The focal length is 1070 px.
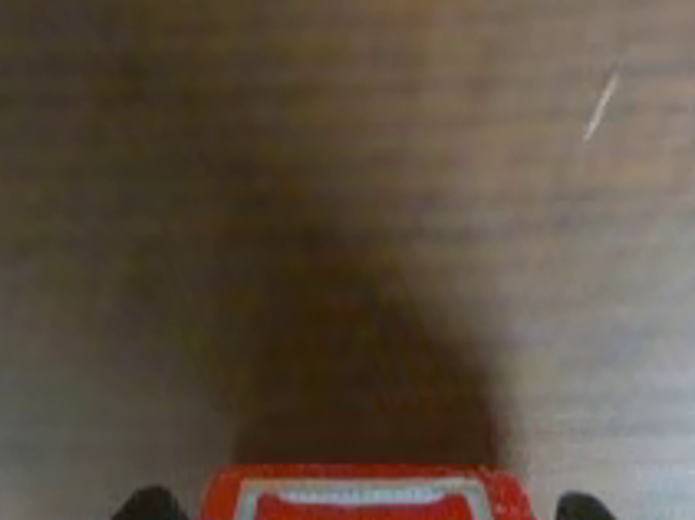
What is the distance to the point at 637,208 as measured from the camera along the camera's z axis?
96 millimetres

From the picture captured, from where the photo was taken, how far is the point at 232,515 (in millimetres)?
87

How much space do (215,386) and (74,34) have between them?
3.5 cm

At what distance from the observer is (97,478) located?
0.350ft

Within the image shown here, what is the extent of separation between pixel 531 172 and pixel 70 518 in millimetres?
56

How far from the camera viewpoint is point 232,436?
0.104 m

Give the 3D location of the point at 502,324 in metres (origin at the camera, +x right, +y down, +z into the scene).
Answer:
(0.014, 0.006, 0.100)

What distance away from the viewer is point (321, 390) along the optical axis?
0.103 metres

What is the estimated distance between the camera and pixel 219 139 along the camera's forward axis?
0.096 meters

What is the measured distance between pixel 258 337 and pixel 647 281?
36 millimetres

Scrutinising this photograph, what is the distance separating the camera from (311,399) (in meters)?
0.103

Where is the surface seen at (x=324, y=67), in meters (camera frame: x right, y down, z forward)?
(-0.002, -0.017, 0.094)

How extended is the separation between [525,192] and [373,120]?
1.5 centimetres

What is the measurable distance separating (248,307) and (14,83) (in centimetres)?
2.9

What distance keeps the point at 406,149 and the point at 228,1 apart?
0.020m

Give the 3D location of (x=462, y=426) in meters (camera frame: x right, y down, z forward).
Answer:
(0.011, 0.016, 0.103)

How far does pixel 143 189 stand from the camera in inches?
3.85

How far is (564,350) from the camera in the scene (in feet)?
0.330
